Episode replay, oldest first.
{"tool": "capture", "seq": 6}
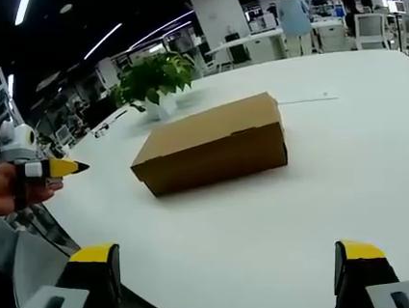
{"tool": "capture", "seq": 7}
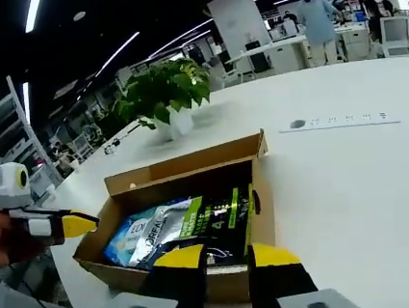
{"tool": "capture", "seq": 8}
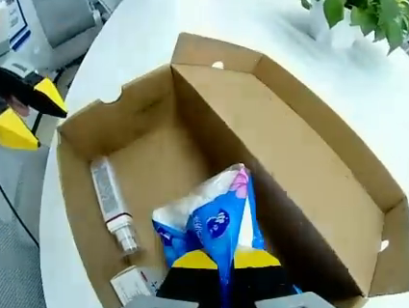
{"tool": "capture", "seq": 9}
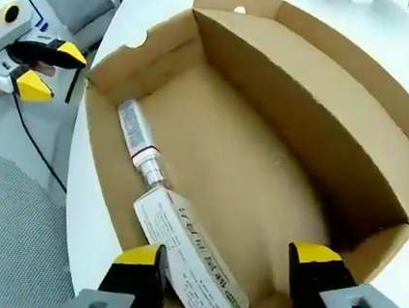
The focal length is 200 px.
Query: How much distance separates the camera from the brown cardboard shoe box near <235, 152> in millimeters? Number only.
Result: 204
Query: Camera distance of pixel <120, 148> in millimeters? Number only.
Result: 198
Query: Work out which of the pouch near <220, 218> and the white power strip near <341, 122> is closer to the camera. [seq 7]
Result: pouch
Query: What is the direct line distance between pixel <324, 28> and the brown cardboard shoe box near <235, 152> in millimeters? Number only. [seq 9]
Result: 207
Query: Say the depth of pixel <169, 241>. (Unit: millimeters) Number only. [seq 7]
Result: 227
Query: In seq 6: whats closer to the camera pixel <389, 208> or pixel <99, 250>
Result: pixel <99, 250>
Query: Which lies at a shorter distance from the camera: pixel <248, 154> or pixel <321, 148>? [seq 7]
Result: pixel <321, 148>
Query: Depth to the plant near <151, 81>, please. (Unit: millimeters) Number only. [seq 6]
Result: 757
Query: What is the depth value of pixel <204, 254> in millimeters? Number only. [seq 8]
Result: 94
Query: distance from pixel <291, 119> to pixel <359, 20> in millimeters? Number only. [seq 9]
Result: 355
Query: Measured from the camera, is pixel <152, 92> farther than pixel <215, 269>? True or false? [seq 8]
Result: True
